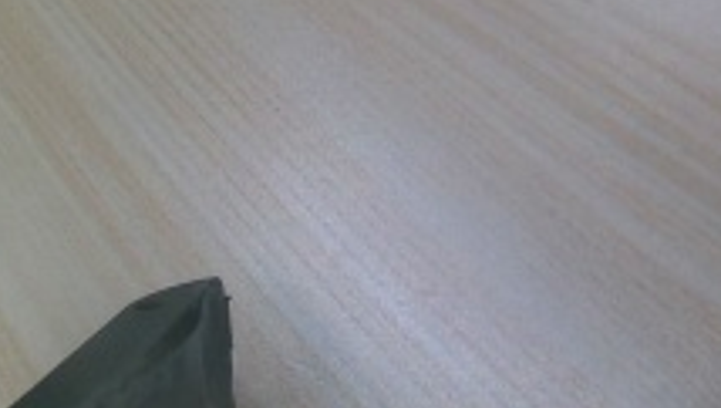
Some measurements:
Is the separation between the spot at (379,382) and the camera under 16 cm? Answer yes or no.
yes
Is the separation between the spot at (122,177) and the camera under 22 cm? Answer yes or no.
yes
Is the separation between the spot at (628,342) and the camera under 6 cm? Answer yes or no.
no
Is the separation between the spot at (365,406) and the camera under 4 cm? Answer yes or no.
no
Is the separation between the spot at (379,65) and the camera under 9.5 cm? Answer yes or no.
no
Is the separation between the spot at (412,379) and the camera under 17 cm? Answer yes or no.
yes
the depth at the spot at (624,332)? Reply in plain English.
10.5 cm or so.
